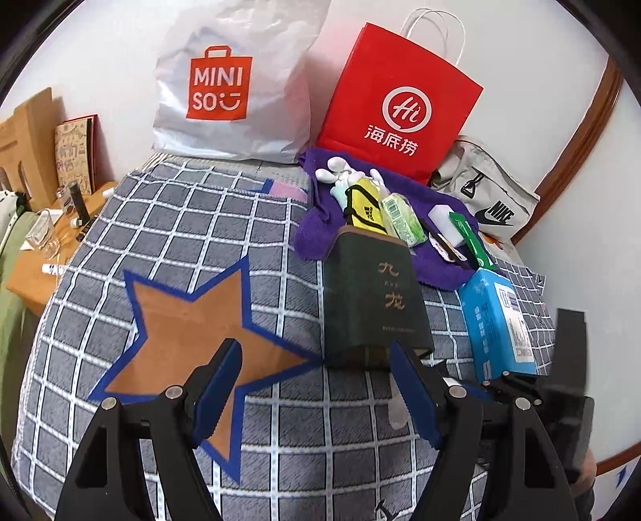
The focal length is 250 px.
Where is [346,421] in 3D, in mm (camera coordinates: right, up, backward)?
(25, -120, -181)

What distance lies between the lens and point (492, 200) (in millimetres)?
419

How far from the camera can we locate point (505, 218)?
17.61 inches

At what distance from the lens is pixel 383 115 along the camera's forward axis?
326 mm

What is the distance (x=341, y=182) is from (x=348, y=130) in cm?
11.2

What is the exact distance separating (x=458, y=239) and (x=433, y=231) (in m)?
0.051

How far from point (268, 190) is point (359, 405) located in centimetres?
28.3

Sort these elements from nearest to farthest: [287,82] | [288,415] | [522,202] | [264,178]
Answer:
[288,415] < [287,82] < [264,178] < [522,202]

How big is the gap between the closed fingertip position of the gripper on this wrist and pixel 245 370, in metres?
0.085

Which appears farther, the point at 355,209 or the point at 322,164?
the point at 322,164

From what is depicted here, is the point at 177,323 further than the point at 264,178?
No

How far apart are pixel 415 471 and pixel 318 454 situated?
10.1 cm

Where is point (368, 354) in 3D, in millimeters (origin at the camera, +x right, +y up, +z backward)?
(39, -57, -176)

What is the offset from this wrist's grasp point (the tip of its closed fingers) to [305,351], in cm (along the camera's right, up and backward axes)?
(-1.0, -2.8, -7.5)

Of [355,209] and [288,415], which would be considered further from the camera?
[355,209]

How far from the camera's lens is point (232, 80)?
0.207 metres

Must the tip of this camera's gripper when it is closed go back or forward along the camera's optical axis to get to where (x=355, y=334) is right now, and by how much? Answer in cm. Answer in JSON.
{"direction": "forward", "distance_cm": 3.5}

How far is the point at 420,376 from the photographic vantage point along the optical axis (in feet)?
0.266

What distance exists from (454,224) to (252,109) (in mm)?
362

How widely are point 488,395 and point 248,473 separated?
219mm

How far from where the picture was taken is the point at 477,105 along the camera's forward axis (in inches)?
14.49

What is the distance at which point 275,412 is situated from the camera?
16.9 centimetres

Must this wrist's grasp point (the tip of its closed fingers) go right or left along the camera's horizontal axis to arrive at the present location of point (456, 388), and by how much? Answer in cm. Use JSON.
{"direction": "right", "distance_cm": 5.0}

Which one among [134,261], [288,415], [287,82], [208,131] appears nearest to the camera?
[288,415]

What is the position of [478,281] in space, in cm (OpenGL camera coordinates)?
(22.0, -0.5, -28.2)

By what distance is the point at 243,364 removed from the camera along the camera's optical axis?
0.183 m

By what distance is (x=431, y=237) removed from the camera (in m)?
0.364
